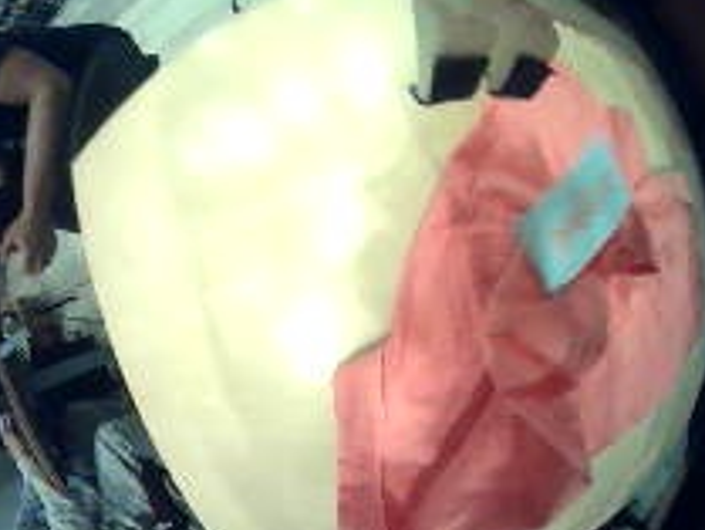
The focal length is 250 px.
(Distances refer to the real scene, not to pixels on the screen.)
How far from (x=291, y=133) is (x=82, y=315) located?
2.007 m

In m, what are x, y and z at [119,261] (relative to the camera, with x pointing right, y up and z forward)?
(-0.240, 0.012, 0.191)

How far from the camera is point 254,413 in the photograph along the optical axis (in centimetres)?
18.6

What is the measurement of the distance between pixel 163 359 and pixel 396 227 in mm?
245

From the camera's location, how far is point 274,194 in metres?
0.176

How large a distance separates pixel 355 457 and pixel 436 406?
68 millimetres

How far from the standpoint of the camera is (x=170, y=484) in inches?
27.40

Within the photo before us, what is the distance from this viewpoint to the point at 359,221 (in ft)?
0.567

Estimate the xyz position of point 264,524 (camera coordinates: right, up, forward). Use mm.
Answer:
(-77, -313, 194)

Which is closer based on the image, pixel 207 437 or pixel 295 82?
pixel 295 82

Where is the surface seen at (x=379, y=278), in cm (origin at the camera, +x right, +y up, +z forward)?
(1.8, -0.9, 17.4)

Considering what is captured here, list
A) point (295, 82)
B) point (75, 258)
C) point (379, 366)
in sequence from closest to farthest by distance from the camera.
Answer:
point (379, 366) < point (295, 82) < point (75, 258)

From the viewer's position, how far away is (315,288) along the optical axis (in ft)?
0.581

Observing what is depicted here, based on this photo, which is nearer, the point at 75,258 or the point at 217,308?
the point at 217,308

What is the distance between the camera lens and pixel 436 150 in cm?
16.7

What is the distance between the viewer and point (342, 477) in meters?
0.148

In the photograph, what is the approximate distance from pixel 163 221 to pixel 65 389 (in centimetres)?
161.6

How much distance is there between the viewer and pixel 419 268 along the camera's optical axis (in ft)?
0.519

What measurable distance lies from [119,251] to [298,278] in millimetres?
203

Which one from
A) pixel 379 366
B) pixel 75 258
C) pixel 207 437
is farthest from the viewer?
pixel 75 258

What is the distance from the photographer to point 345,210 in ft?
0.568

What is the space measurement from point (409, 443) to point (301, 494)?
13.8cm

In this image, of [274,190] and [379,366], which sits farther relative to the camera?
[274,190]
